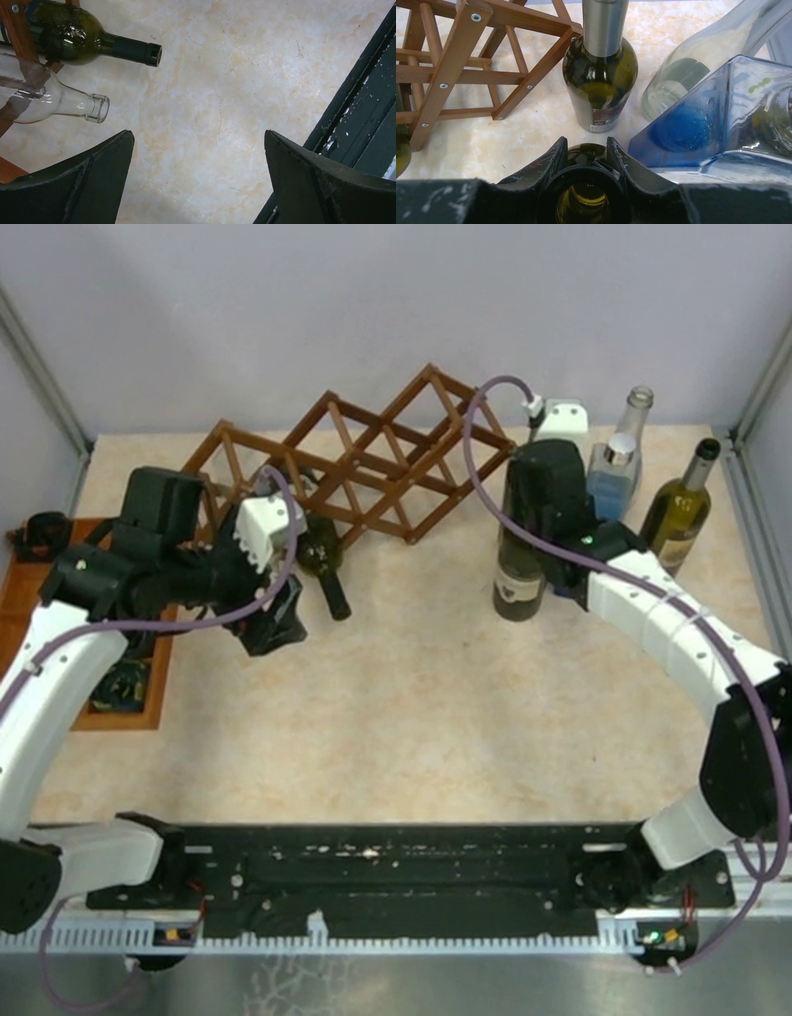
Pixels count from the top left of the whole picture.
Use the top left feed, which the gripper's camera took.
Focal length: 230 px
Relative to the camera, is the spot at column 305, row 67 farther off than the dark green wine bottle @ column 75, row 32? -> yep
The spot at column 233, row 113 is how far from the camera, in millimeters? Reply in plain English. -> The z-distance from the camera to the spot at column 233, row 113 is 384 mm.
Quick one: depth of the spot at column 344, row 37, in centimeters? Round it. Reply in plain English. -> The z-distance from the camera to the spot at column 344, row 37 is 39 cm.
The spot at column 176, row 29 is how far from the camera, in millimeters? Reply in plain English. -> Seen from the camera, the spot at column 176, row 29 lies at a depth of 373 mm.
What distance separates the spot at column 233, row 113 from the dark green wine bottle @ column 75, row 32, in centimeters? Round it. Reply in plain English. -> The direct distance between the spot at column 233, row 113 and the dark green wine bottle @ column 75, row 32 works out to 25 cm.
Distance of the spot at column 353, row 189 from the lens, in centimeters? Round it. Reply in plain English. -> The spot at column 353, row 189 sits 7 cm from the camera.
